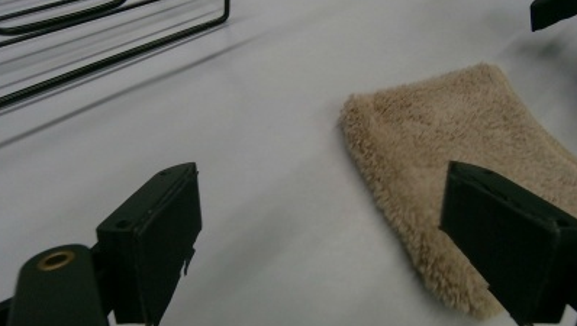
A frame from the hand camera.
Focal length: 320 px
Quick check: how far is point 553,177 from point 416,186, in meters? approximately 0.086 meters
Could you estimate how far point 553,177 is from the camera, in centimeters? approximately 17.8 centimeters
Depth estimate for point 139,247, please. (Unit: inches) approximately 2.5 inches
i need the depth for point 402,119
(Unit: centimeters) approximately 18.4 centimeters
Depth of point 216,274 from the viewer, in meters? approximately 0.141 meters
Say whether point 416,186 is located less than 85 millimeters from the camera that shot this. no
